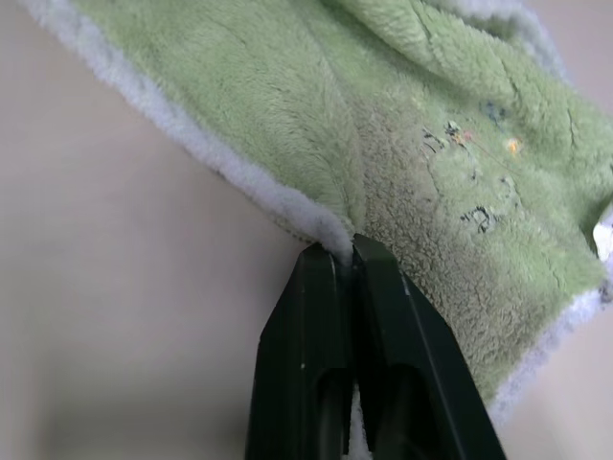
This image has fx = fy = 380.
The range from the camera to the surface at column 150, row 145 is 8.8 cm.
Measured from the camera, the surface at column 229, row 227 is 9.1 cm away.
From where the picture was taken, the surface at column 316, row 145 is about 9.3 cm away.
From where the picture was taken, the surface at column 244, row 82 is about 9.2 cm away.
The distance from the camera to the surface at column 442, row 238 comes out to 10.0 cm.
